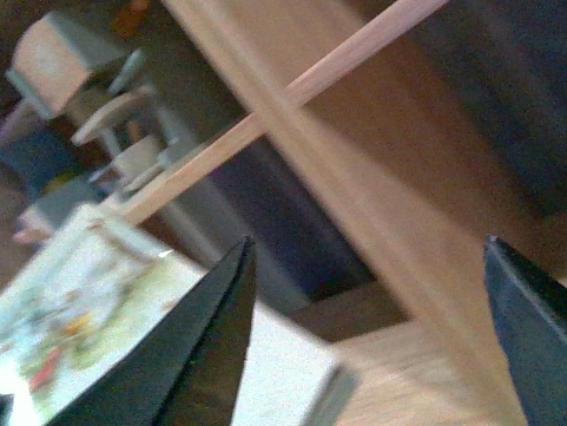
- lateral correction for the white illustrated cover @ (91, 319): Left
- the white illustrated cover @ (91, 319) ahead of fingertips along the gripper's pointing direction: 21.0 cm
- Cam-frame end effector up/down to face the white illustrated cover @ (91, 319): Down
